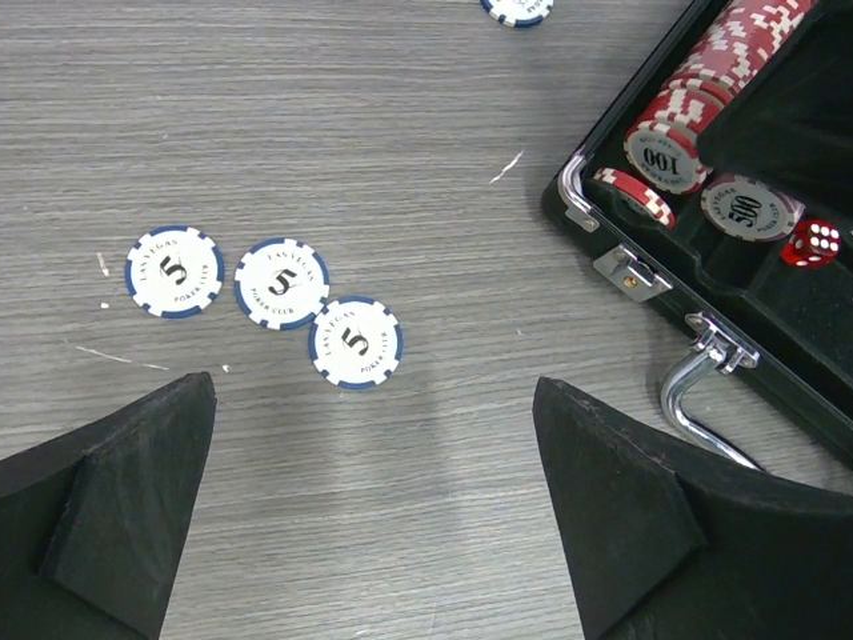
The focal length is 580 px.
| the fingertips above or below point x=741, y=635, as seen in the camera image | above |
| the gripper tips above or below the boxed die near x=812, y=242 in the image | below |
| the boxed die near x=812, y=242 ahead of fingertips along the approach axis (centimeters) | 11.5 |
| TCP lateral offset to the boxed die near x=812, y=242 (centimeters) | right by 20.2 |
